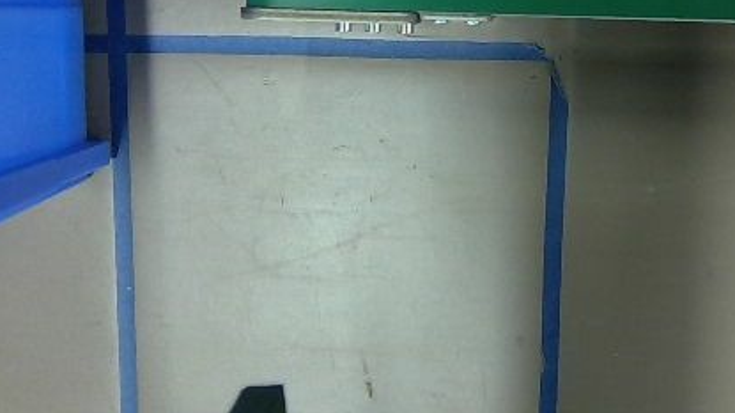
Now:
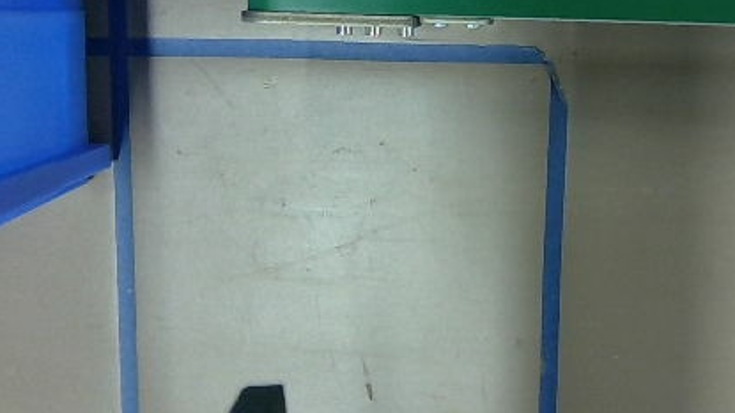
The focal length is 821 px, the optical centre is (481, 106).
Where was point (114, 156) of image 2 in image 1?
[113, 154]
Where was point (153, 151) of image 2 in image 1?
[152, 149]
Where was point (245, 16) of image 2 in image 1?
[244, 13]
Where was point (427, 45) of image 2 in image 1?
[427, 41]
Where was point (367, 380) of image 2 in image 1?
[367, 378]
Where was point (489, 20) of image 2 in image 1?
[489, 16]
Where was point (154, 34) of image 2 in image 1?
[153, 31]
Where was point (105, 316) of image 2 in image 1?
[104, 314]
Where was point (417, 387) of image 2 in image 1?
[417, 385]
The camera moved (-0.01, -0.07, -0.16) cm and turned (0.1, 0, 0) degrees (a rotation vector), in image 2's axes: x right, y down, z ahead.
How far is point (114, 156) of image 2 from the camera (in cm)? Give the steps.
Same point in image 1: (113, 154)
Lens distortion: small
With the camera's turn undone = (113, 154) rotated by (-0.1, 0, 0) degrees = (113, 155)
Shift in x = 113 - 114 = -1 px, too small to triangulate
Depth ≈ 45.3 cm
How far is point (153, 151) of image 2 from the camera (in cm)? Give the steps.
Same point in image 1: (152, 149)
Lens distortion: small
With the camera's turn undone = (152, 149) rotated by (-0.1, 0, 0) degrees = (152, 150)
Shift in x = 152 - 153 = -1 px, too small to triangulate
Depth ≈ 45.3 cm
